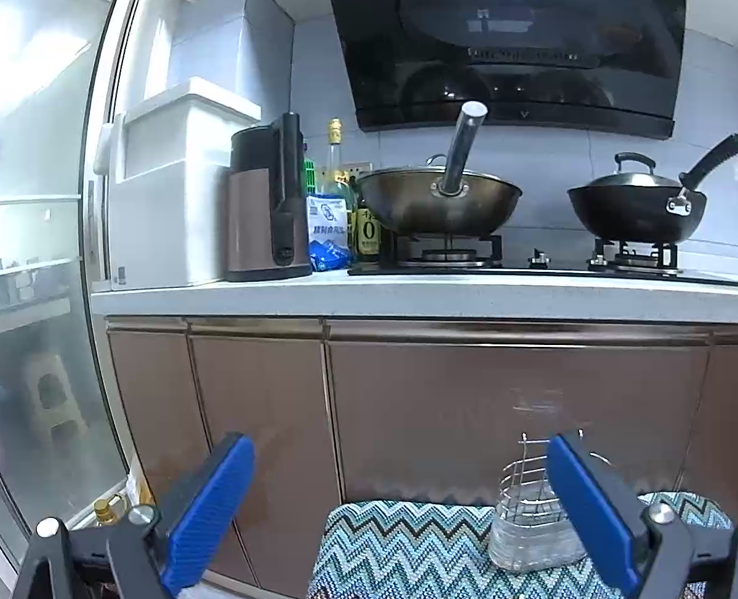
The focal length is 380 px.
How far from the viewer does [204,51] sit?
0.776m

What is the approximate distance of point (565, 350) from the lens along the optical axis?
0.430 m

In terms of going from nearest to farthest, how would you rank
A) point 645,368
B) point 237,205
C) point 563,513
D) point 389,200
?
point 563,513 → point 645,368 → point 237,205 → point 389,200

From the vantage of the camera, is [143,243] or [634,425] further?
[143,243]

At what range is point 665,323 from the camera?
15.13 inches

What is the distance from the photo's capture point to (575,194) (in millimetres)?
661

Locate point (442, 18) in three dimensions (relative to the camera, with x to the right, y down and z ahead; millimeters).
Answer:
(136, -590, 616)

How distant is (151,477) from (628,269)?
43.89 inches

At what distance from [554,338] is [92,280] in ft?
3.349

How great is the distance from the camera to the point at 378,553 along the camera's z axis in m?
0.414

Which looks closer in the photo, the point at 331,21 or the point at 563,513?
the point at 563,513

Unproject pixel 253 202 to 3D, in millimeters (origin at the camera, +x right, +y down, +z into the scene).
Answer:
(-185, -155, 571)

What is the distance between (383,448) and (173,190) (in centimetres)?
53.5

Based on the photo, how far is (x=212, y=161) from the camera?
0.612 meters

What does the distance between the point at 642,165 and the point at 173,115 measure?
93.9 centimetres

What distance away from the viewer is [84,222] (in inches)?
29.50

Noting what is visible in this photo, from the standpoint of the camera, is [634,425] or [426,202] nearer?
[634,425]

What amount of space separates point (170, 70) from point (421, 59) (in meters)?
0.686

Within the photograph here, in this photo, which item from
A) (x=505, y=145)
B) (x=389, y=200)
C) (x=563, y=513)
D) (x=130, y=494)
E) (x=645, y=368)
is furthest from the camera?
(x=505, y=145)

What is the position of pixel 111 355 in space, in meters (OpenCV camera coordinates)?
(-0.557, 0.106, 0.668)

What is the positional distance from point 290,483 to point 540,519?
0.419m

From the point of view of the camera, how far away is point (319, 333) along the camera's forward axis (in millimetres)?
519

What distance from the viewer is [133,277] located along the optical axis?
613 mm
